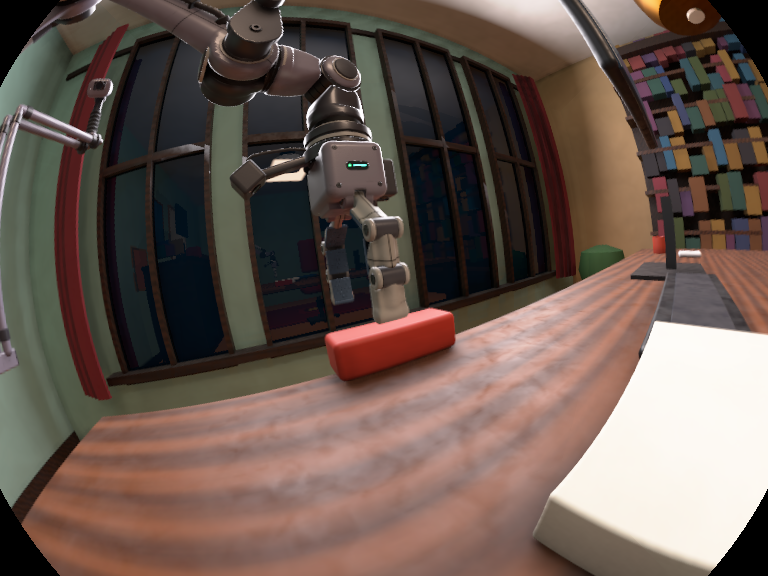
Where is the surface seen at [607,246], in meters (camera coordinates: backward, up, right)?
(-1.771, 0.384, 2.065)

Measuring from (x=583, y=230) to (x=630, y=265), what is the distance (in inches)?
100.69

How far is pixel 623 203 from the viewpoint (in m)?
2.016

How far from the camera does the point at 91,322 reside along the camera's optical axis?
843 millimetres

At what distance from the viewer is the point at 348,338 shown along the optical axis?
0.971 ft

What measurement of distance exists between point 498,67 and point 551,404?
369.5 cm

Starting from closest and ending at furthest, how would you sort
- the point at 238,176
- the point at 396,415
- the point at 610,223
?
the point at 238,176 → the point at 396,415 → the point at 610,223

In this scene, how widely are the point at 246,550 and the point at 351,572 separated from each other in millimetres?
60

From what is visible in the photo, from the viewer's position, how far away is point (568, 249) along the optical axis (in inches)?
89.89

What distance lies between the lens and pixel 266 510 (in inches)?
4.26

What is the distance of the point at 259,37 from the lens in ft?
0.367

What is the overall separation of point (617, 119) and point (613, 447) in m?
3.707

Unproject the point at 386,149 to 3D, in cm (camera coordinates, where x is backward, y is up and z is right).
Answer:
(-162.5, 95.3, 1.7)

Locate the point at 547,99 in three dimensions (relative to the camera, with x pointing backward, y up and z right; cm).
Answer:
(-244.1, 260.7, 226.1)

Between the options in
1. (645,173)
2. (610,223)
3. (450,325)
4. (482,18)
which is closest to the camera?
(450,325)

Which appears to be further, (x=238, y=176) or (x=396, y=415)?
(x=396, y=415)

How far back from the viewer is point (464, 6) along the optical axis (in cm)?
131.5

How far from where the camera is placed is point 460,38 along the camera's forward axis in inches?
71.31

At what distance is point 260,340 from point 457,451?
56.32 inches

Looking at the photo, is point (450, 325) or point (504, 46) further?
point (504, 46)

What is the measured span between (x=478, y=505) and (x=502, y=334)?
0.955 feet

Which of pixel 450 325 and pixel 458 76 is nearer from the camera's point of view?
pixel 450 325

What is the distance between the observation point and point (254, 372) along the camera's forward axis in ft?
4.398
